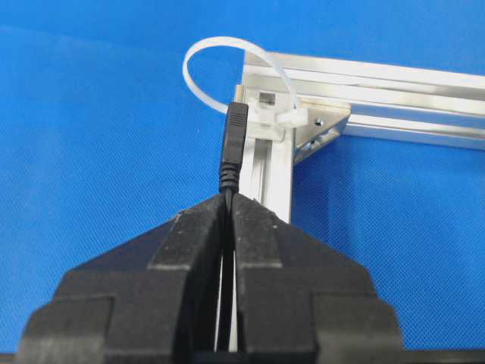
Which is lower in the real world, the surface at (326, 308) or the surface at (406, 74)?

surface at (406, 74)

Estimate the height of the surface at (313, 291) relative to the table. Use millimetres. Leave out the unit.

156

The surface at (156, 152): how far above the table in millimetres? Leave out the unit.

0

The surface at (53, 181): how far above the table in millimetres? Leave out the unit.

0

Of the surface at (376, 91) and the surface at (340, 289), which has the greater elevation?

surface at (340, 289)

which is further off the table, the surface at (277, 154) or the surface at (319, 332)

surface at (319, 332)

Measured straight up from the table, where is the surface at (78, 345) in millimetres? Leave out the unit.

162

